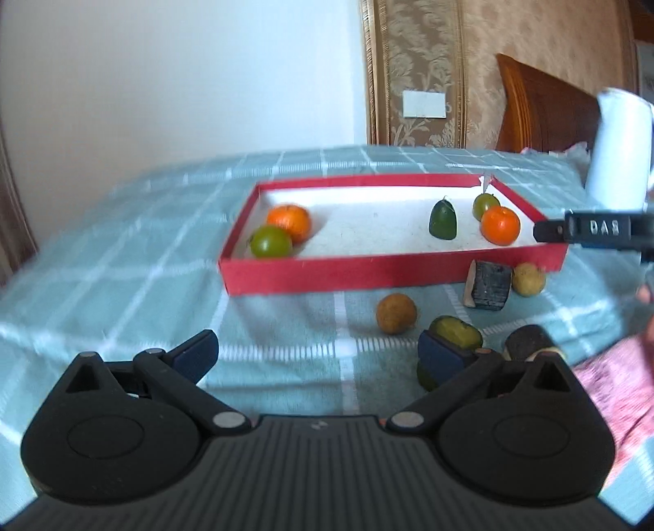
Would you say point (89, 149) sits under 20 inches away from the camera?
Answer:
No
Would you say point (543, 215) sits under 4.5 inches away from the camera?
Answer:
No
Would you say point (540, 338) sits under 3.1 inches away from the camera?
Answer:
No
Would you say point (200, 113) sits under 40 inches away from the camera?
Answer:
Yes
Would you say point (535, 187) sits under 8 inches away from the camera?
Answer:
No
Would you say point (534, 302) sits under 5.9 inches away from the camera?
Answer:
No
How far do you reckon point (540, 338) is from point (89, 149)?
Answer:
From point (540, 338) to point (89, 149) it is 42.7 inches.
